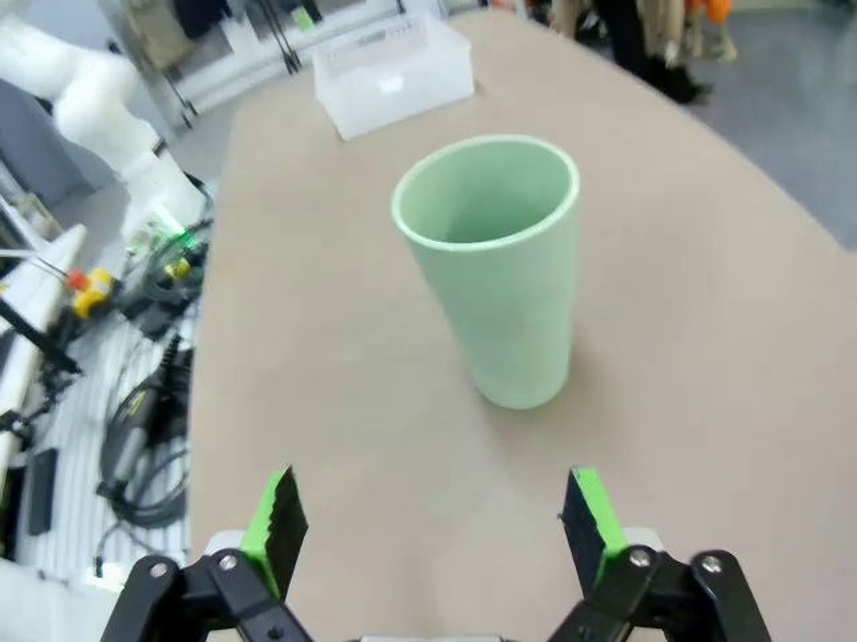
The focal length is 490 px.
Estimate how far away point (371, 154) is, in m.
0.573
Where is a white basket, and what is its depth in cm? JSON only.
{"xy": [376, 59], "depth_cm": 76.7}
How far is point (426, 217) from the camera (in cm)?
25.2
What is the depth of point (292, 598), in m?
0.277
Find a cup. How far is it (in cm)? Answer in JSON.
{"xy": [484, 207], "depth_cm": 27.0}
